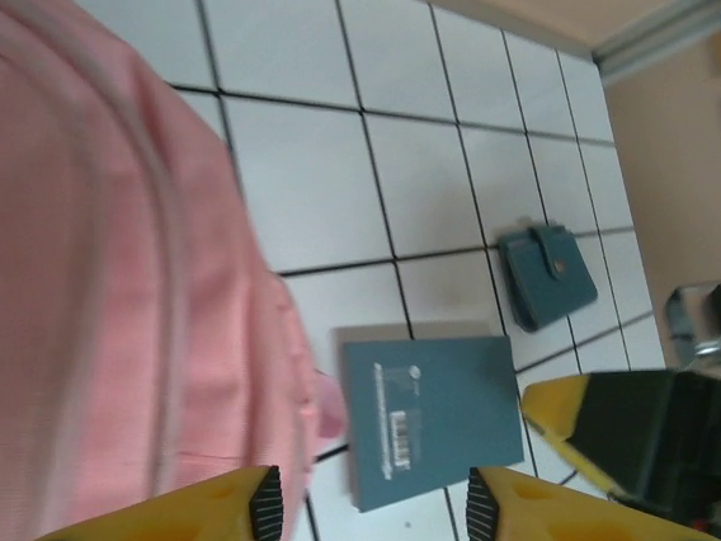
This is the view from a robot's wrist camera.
Give the lateral move that would center the gripper on the small teal wallet at pixel (547, 272).
146 millimetres right
The small teal wallet at pixel (547, 272) — depth?
roughly 415 millimetres
